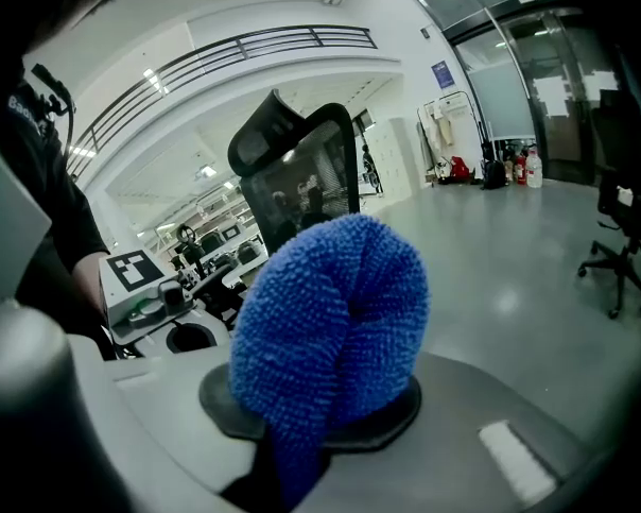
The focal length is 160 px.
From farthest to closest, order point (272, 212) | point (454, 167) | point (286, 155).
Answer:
point (454, 167) → point (272, 212) → point (286, 155)

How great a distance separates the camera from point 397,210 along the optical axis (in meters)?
2.75

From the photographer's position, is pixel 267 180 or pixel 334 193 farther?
pixel 267 180

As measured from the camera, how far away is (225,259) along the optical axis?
7.326 feet

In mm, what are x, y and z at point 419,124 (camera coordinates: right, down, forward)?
(1931, -2501, 2275)

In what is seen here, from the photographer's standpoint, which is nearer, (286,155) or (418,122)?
(286,155)

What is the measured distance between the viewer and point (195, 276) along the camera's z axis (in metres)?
1.25

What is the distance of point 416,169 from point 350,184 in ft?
12.96

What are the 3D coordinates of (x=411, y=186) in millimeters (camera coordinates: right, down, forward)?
(2080, -1583, 3231)

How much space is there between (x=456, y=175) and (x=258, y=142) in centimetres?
343.7

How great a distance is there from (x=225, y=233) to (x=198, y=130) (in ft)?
6.21

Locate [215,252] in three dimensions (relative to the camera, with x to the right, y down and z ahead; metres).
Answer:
(-1.457, -0.053, 1.998)

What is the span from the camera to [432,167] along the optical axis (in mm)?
2599

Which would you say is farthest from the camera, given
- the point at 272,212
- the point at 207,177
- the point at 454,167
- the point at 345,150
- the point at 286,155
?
the point at 454,167

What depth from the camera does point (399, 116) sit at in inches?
104.35

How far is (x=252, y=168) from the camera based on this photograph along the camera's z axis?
19.86 inches

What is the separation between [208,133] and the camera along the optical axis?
205.3cm

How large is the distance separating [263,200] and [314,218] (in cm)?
23.2

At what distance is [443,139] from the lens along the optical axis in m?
2.05

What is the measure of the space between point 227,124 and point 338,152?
3287 millimetres

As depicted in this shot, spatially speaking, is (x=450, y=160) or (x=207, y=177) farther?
(x=450, y=160)

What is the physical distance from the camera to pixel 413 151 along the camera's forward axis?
295.3cm

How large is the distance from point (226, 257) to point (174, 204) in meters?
1.07
